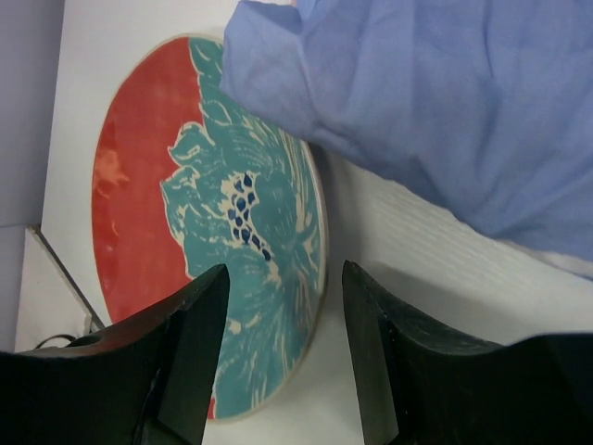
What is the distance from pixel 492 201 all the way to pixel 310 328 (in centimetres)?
8.6

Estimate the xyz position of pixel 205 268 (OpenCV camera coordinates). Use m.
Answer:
(-0.056, 0.026, 0.222)

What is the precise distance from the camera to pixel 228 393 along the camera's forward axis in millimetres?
199

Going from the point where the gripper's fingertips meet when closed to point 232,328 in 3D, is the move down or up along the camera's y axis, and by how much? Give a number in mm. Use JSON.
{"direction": "down", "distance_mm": 38}

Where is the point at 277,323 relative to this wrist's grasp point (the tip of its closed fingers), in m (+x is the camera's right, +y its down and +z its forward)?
(-0.005, 0.028, 0.027)

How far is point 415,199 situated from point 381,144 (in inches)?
1.00

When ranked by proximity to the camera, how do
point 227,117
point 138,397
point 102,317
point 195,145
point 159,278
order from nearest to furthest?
point 138,397
point 227,117
point 195,145
point 159,278
point 102,317

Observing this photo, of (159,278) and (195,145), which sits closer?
(195,145)

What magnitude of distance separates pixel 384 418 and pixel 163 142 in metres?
0.212

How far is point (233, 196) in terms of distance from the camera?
0.666ft

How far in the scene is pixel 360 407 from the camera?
4.61 inches

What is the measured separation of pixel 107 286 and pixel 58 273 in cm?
16.6

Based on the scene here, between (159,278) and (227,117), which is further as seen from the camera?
(159,278)

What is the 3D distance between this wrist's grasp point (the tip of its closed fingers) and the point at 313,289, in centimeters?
1.5

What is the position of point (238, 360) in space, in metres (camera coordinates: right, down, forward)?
(-0.032, 0.073, 0.197)

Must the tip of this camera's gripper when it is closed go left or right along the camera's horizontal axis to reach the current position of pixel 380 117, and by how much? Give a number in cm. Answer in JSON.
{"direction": "right", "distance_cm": 3.5}

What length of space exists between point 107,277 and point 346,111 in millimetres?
225

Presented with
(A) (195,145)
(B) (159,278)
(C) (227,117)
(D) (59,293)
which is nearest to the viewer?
(C) (227,117)

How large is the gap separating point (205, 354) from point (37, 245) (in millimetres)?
416

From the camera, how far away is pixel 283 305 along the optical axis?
0.174m

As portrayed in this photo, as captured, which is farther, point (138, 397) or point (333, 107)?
point (333, 107)

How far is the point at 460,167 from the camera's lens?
4.76 inches

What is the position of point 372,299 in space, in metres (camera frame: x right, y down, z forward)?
(0.021, 0.021, 0.102)

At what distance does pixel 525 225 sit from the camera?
11.2 cm

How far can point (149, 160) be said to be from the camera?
248mm

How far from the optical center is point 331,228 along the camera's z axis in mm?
167

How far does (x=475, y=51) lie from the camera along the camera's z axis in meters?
0.118
